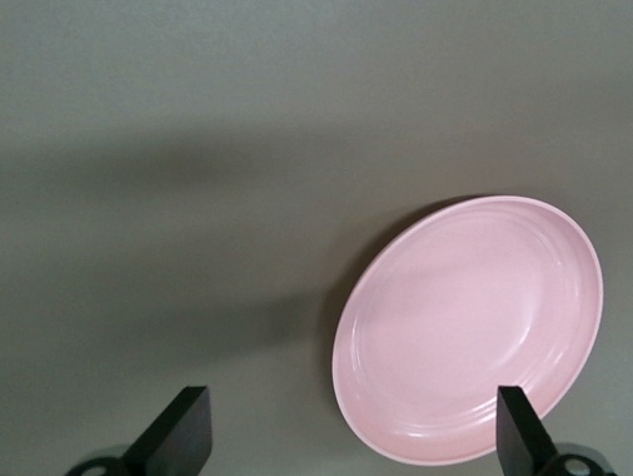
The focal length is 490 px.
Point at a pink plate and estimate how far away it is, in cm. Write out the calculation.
Pixel: (483, 298)
Opposite edges: (342, 411), (590, 245)
Apparent span = sqrt((590 - 342)**2 + (411 - 245)**2) = 298 px
Physical span ~ 19.2 cm
Distance from the camera = focal length * physical span / apparent span = 490 * 19.2 / 298 = 31.6 cm
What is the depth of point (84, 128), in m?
0.222
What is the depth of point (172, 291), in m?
0.259
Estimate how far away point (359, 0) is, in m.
0.247
